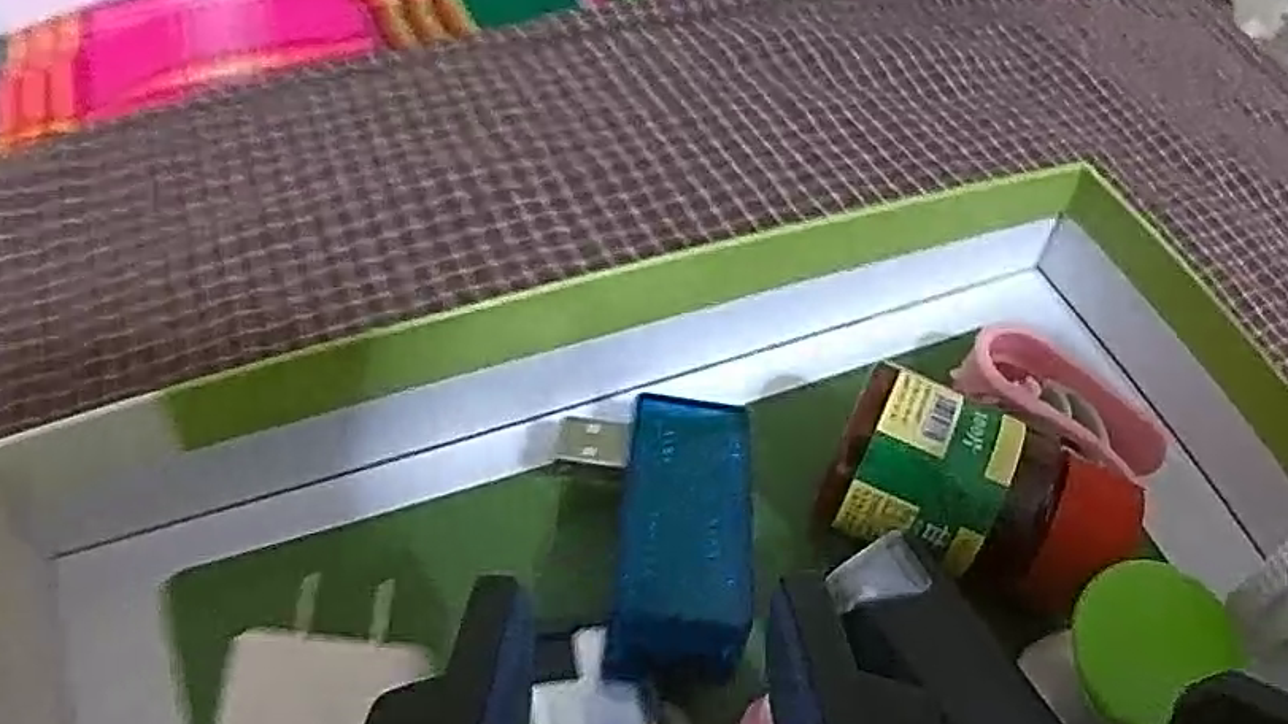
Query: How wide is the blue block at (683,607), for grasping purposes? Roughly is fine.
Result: 2 centimetres
